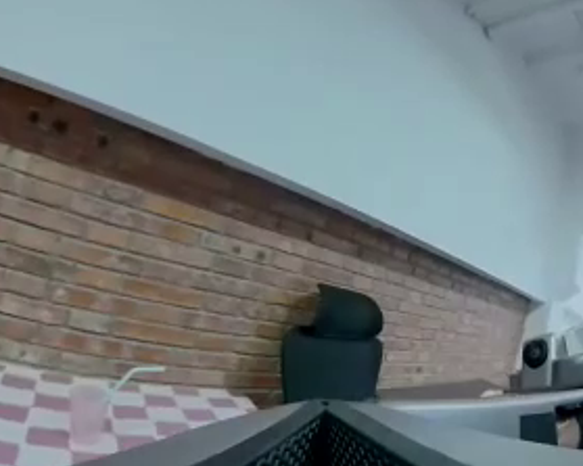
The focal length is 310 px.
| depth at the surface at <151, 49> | 69.4 centimetres |
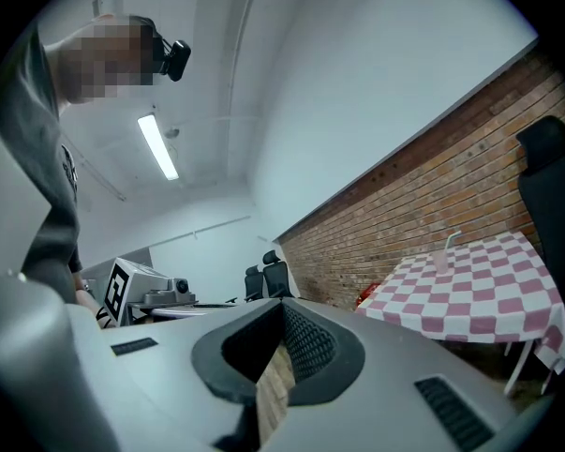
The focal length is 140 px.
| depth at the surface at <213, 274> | 261.2 centimetres |
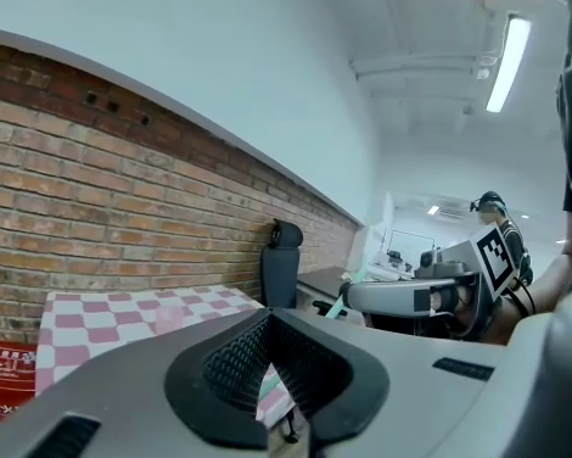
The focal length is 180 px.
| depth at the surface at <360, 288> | 16.0 centimetres |
